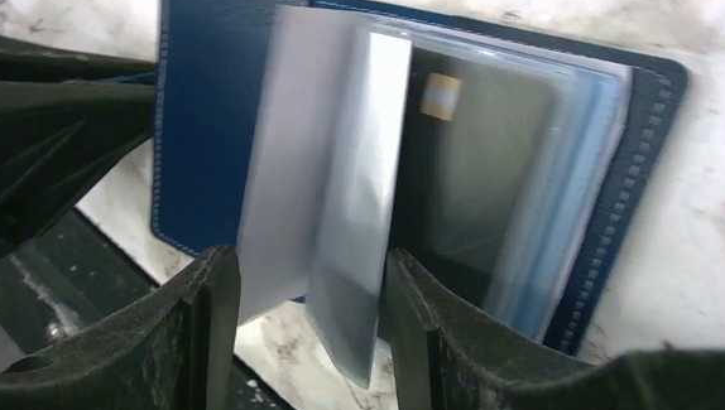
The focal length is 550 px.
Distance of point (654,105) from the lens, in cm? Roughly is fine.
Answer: 12 centimetres.
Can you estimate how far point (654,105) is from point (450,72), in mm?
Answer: 46 millimetres.
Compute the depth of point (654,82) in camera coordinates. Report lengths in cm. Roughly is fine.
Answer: 12 centimetres.
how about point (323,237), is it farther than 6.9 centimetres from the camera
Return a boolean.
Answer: True
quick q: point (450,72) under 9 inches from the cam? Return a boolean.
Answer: True
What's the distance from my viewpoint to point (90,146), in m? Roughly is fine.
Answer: 0.19 metres.
